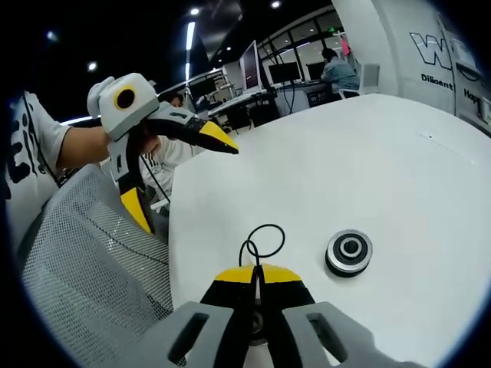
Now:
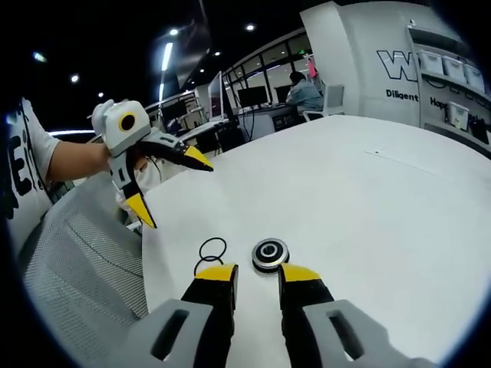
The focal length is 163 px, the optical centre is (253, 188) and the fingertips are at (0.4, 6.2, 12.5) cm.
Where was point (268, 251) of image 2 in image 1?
[349, 247]
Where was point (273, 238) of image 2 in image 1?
[353, 231]
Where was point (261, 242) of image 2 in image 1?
[340, 234]
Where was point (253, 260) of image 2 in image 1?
[328, 258]
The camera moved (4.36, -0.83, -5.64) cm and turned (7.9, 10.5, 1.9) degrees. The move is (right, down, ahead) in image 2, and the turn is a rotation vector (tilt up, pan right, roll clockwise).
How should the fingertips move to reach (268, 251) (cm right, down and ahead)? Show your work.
In image 1: (349, 247)
Lens distortion: too large to triangulate
Depth by eye ≈ 17.2 cm
Right of the camera ≈ 1.7 cm
Down from the camera ≈ 7.0 cm
Offset = (right, down, depth) − fingertips = (1.7, 7.0, 17.2) − (0.4, 6.2, 12.5) = (1.3, 0.8, 4.7) cm
Between the fingers? no
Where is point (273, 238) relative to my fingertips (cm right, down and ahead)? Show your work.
In image 1: (353, 231)
Lens distortion: too large to triangulate
Depth by eye ≈ 18.7 cm
Right of the camera ≈ 2.4 cm
Down from the camera ≈ 6.1 cm
Offset = (right, down, depth) − fingertips = (2.4, 6.1, 18.7) − (0.4, 6.2, 12.5) = (2.0, -0.1, 6.2) cm
Between the fingers? no
